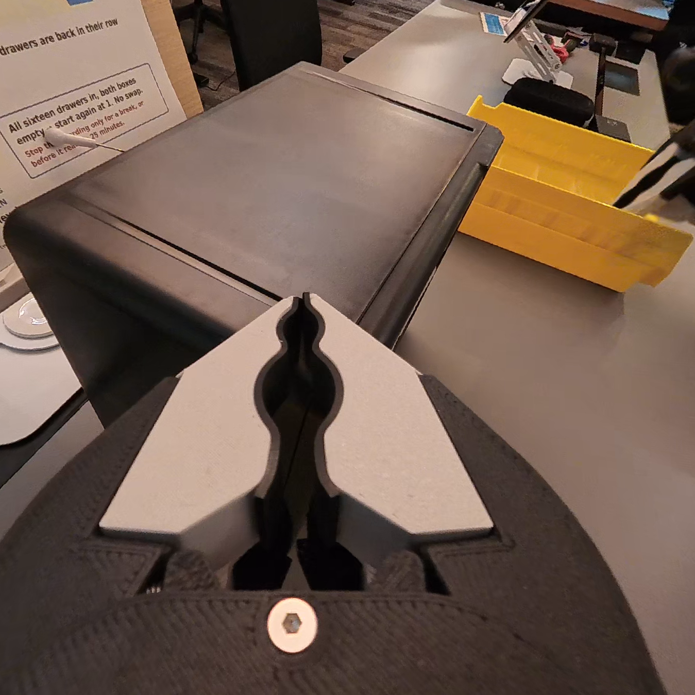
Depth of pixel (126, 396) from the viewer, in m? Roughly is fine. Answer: 0.21
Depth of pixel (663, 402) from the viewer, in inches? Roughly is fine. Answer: 19
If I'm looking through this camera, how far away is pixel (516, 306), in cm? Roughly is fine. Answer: 52
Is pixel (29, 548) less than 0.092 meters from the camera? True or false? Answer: true
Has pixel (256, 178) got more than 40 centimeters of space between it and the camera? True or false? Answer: false
